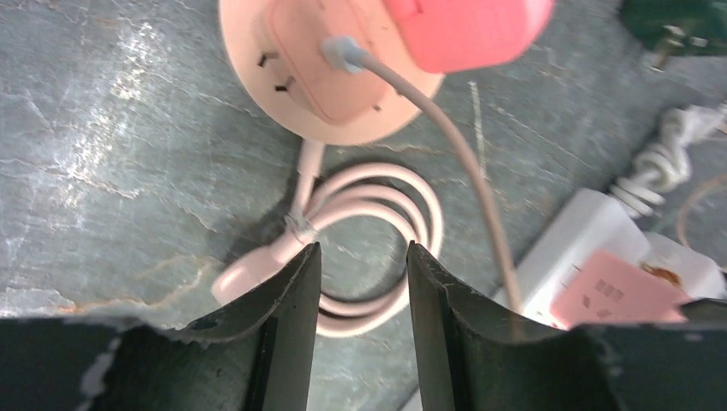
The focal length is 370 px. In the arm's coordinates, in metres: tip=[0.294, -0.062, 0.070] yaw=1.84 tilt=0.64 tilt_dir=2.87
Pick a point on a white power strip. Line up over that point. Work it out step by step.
White power strip: at (594, 226)
Where the gripper would land: (331, 212)
Gap right in the image: about 0.183 m
Gap up in the image: about -0.030 m
Image right, in the arm's axes = (cos(yaw), sin(yaw)) = (cos(1.84), sin(1.84)) = (-0.266, 0.964)
Image up, in the arm's axes = (-sin(yaw), cos(yaw)) = (-0.964, -0.266)
Move = gap right * image right + gap up * image up = 0.183 * (-0.266, 0.964) + (-0.030) * (-0.964, -0.266) = (-0.020, 0.184) m
New position = tip + move = (0.294, -0.062) + (-0.020, 0.184) = (0.274, 0.122) m
Distance to move = sqrt((-0.020)^2 + 0.184^2) = 0.185 m
Lined up before moving (within 0.02 m)? 0.185 >= 0.02, so no
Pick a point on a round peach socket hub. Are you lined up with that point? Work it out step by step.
Round peach socket hub: at (303, 90)
Where the gripper would land: (331, 212)
Gap right in the image: about -0.022 m
Gap up in the image: about 0.063 m
Image right, in the arm's axes = (cos(yaw), sin(yaw)) = (cos(1.84), sin(1.84)) = (-0.266, 0.964)
Image up, in the arm's axes = (-sin(yaw), cos(yaw)) = (-0.964, -0.266)
Move = gap right * image right + gap up * image up = -0.022 * (-0.266, 0.964) + 0.063 * (-0.964, -0.266) = (-0.055, -0.038) m
New position = tip + move = (0.294, -0.062) + (-0.055, -0.038) = (0.239, -0.100) m
Distance to move = sqrt((-0.055)^2 + (-0.038)^2) = 0.067 m
Lined up (within 0.02 m)? 0.067 >= 0.02, so no
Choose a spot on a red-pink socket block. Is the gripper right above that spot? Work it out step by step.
Red-pink socket block: at (614, 293)
Where the gripper would land: (331, 212)
Gap right in the image: about 0.175 m
Gap up in the image: about -0.065 m
Image right, in the arm's axes = (cos(yaw), sin(yaw)) = (cos(1.84), sin(1.84)) = (-0.266, 0.964)
Image up, in the arm's axes = (-sin(yaw), cos(yaw)) = (-0.964, -0.266)
Move = gap right * image right + gap up * image up = 0.175 * (-0.266, 0.964) + (-0.065) * (-0.964, -0.266) = (0.016, 0.186) m
New position = tip + move = (0.294, -0.062) + (0.016, 0.186) = (0.310, 0.124) m
Distance to move = sqrt(0.016^2 + 0.186^2) = 0.187 m
Lined up (within 0.02 m)? 0.187 >= 0.02, so no
